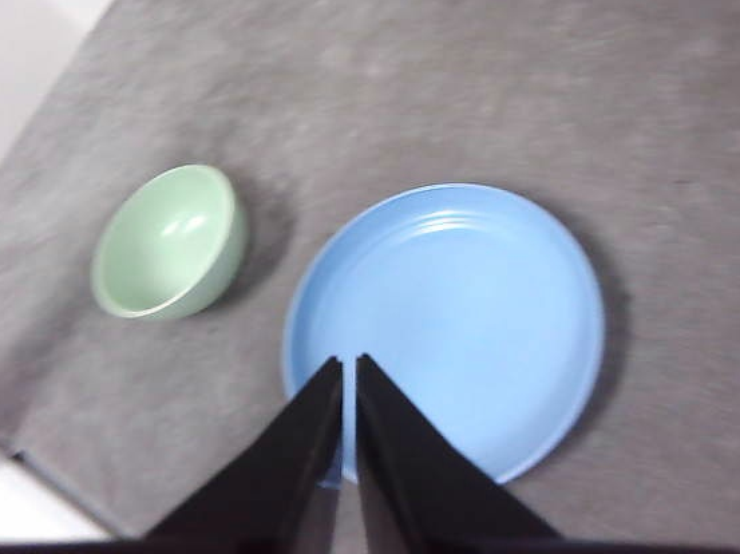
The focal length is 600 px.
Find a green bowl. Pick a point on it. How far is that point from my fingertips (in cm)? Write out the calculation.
Where the fingertips would meet: at (351, 376), depth ≈ 12.3 cm
Green bowl: at (167, 256), depth ≈ 53.9 cm
Ahead = object depth − fingertip depth = 53.9 − 12.3 = 41.6 cm
Right of the fingertips ≈ -16.0 cm
Down from the fingertips ≈ -0.7 cm
Distance = √(ahead² + right² + down²) = √(41.6² + (-16.0)² + (-0.7)²) = 44.6 cm
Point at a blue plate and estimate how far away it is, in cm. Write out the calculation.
Location: (456, 283)
Opposite edges: (285, 330), (603, 335)
Apparent size = √((603 − 285)² + (335 − 330)²) = 318 px
Physical size ≈ 19.1 cm
Depth = focal length × physical size ÷ apparent size = 600 × 19.1 ÷ 318 = 36.0 cm
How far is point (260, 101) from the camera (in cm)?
59.1
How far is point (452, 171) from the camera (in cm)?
44.1
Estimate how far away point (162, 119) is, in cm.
65.4
